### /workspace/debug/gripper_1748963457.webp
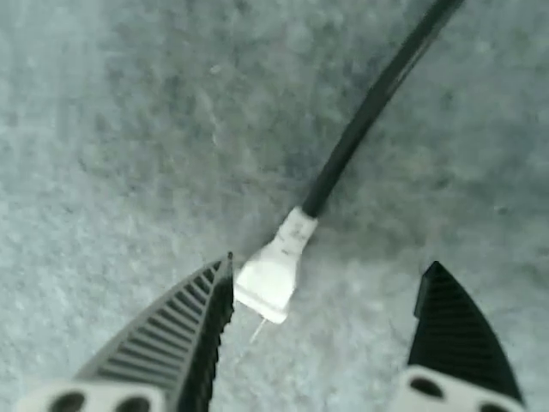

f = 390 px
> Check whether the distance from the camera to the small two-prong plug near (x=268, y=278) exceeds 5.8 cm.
Yes.
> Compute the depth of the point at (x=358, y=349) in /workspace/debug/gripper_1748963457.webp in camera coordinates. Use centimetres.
Approx. 14.9 cm.
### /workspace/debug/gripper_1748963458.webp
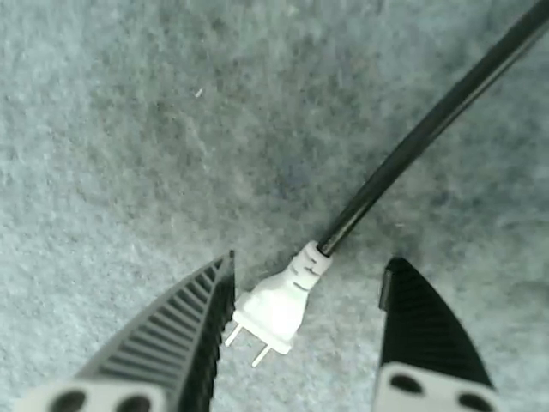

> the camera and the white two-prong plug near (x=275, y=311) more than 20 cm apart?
No.
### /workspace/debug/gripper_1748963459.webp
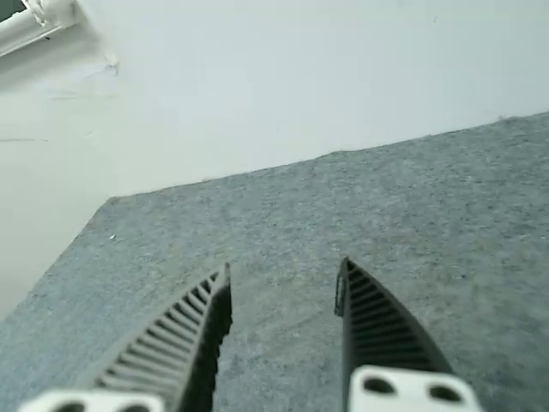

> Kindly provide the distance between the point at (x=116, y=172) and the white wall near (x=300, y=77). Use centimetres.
Approx. 31.8 cm.
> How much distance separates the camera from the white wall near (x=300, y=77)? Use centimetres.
Approx. 45.2 cm.
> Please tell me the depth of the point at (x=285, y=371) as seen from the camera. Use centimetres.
Approx. 28.0 cm.
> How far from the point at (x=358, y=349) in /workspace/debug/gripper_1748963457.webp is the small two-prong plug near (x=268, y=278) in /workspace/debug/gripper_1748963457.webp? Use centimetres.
Approx. 4.7 cm.
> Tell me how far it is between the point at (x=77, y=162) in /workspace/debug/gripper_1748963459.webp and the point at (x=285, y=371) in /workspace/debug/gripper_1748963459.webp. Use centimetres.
Approx. 47.5 cm.
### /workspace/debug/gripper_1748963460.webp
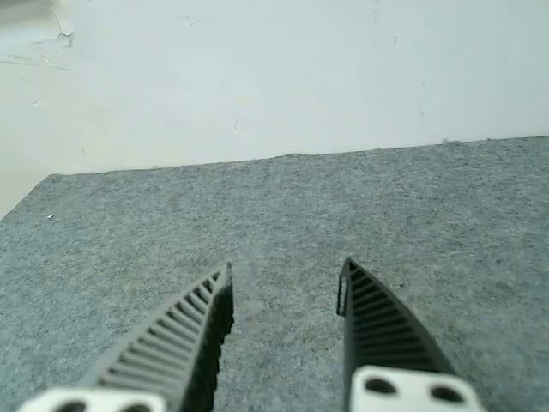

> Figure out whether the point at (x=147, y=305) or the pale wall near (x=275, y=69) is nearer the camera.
The point at (x=147, y=305).
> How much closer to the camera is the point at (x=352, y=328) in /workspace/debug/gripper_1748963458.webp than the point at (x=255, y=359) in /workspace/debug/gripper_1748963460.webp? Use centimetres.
14.3 cm.
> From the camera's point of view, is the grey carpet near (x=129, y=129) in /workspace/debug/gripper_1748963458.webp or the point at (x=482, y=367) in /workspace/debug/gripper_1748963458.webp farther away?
The grey carpet near (x=129, y=129) in /workspace/debug/gripper_1748963458.webp.
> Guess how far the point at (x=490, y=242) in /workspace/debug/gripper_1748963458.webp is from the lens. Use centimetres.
Approx. 10.9 cm.
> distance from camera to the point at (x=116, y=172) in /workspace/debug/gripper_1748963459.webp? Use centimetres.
Approx. 58.9 cm.
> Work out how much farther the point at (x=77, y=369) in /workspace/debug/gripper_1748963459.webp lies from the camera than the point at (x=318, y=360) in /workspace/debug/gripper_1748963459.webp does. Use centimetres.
Approx. 8.1 cm.
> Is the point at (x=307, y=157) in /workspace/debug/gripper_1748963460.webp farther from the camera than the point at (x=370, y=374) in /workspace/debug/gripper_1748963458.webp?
Yes.
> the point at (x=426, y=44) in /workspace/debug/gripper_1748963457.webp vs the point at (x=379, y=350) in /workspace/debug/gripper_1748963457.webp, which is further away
The point at (x=379, y=350) in /workspace/debug/gripper_1748963457.webp.
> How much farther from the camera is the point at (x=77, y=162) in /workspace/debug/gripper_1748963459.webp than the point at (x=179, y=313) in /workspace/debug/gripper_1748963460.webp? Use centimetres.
49.4 cm.
